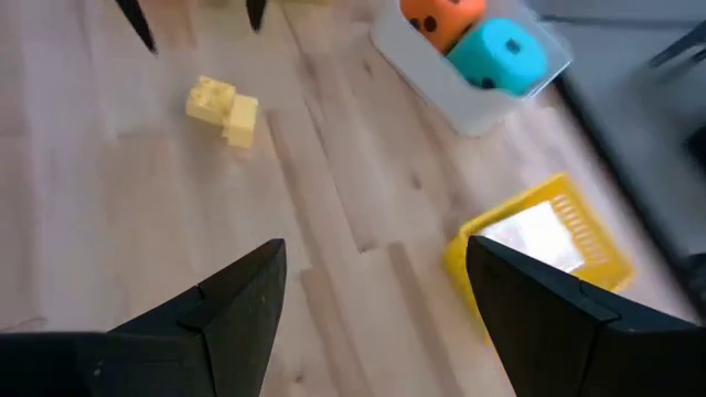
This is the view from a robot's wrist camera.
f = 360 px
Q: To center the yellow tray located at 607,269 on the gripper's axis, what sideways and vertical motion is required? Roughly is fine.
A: 23 cm to the right, 13 cm down
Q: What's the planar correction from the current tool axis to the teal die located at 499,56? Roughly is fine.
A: 13 cm to the right, 6 cm up
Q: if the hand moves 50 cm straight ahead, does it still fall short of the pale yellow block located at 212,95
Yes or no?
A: No
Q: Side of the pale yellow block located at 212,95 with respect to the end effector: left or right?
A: Left
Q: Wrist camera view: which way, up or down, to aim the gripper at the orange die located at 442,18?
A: Up
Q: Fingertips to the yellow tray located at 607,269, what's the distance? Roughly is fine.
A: 33 cm
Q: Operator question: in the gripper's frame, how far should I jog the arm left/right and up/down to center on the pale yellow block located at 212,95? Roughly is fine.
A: 13 cm to the left, 3 cm up
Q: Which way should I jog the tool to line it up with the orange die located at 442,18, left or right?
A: Right
